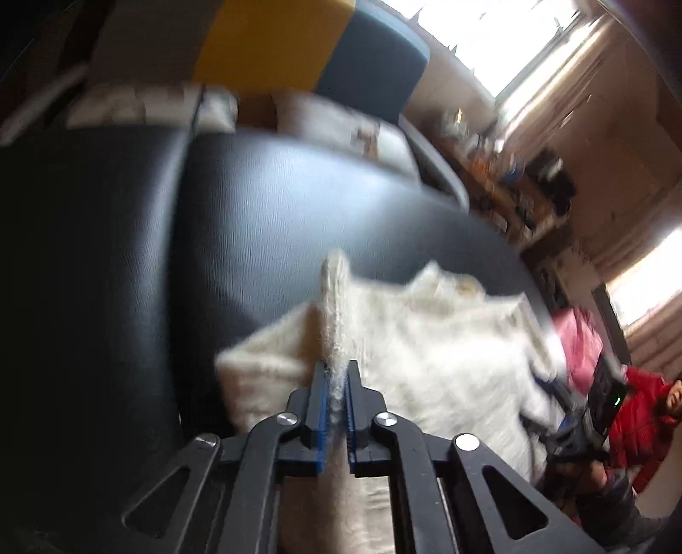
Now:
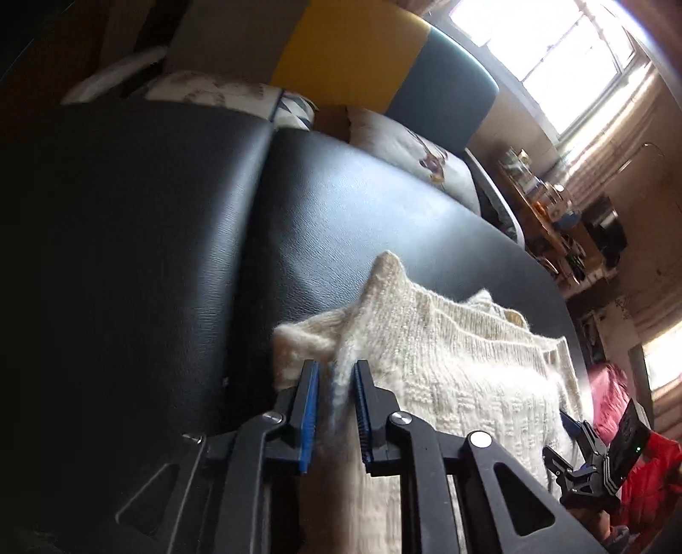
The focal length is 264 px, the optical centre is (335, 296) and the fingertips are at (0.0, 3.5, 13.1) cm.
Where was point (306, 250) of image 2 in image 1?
[235, 262]
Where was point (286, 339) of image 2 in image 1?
[231, 368]
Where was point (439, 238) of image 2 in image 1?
[378, 218]
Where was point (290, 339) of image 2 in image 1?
[236, 368]
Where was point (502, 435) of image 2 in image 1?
[476, 416]
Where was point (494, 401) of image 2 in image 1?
[460, 384]
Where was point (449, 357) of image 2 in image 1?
[408, 348]
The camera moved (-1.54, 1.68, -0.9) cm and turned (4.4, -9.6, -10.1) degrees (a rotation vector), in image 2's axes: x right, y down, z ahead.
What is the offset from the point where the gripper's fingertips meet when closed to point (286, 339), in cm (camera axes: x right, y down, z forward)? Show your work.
In image 1: (231, 368)
Lens distortion: too large to triangulate
Depth ≈ 13.9 cm
Right of the camera = (x - centre x) * depth / focal length = (286 - 335) * 13.9 / 264 = -2.6 cm
Down from the camera = (y - centre y) * depth / focal length = (339 - 296) * 13.9 / 264 = 2.3 cm
Offset = (right, down, depth) - fingertips = (-2.6, 2.3, 13.9) - (0.0, 3.5, 13.1) = (-2.6, -1.2, 0.8) cm
Would closing now pinch that exact spot? maybe
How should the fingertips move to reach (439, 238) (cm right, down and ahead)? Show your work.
In image 1: (378, 218)
Lens distortion: too large to triangulate
Depth ≈ 31.8 cm
Right of the camera ≈ 13.5 cm
Down from the camera ≈ -7.5 cm
Offset = (right, down, depth) - fingertips = (13.5, -7.5, 31.8) - (0.0, 3.5, 13.1) = (13.5, -11.0, 18.7) cm
Would closing now pinch that exact spot? no
